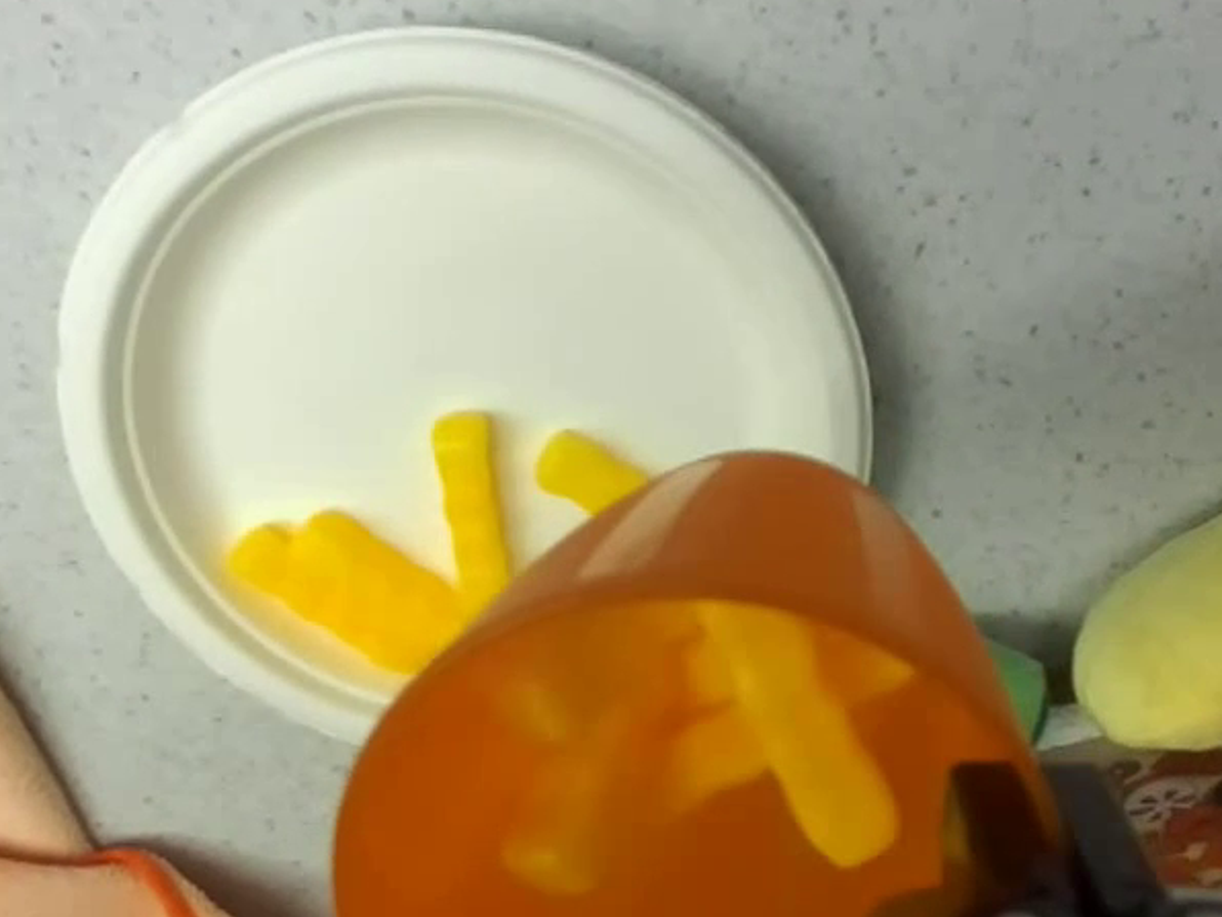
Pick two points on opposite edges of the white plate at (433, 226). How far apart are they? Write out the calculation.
Actual span ≈ 16.8 cm
Edge pixels: (89, 514), (759, 168)
Apparent span = sqrt((759 - 89)^2 + (514 - 168)^2) = 754 px
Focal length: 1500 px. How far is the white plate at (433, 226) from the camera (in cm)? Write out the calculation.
Distance from the camera = focal length * actual span / apparent span = 1500 * 16.8 / 754 = 33.4 cm
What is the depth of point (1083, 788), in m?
0.160
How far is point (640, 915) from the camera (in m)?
0.198
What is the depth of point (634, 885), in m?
0.199
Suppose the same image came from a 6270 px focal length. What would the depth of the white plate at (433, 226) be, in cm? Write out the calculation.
Distance from the camera = focal length * actual span / apparent span = 6270 * 16.8 / 754 = 139.7 cm
